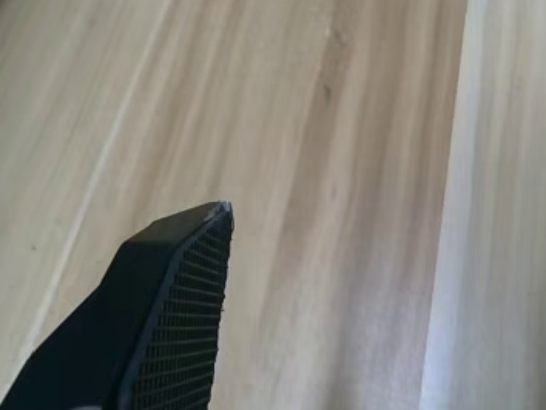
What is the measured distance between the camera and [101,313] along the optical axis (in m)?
0.072

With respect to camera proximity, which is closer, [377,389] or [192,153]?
[377,389]

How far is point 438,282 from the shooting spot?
0.654 ft

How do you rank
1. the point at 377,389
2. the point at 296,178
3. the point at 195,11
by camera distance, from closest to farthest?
the point at 377,389, the point at 296,178, the point at 195,11

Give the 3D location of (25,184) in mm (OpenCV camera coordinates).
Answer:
(-97, -9, 254)

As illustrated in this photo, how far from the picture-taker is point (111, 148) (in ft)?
0.821

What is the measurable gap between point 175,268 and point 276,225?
0.471 feet

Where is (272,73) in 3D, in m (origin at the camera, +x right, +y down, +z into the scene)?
(0.000, -0.054, 0.247)

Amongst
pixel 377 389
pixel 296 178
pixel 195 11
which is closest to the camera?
pixel 377 389

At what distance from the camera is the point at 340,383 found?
197 millimetres

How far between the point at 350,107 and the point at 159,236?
15.8cm

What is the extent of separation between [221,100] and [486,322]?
13.2 centimetres

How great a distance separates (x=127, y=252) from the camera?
0.273ft

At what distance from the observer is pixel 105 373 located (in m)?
0.064

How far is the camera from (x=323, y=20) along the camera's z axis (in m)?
0.252

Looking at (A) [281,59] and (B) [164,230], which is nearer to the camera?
(B) [164,230]

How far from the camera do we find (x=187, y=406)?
80 mm

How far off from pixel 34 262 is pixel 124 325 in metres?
0.185

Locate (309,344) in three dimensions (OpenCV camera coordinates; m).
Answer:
(0.012, 0.046, 0.203)

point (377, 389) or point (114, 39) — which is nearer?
point (377, 389)

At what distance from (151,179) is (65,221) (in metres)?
0.036

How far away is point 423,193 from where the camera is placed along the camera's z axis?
212mm

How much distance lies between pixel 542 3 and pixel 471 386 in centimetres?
15.3
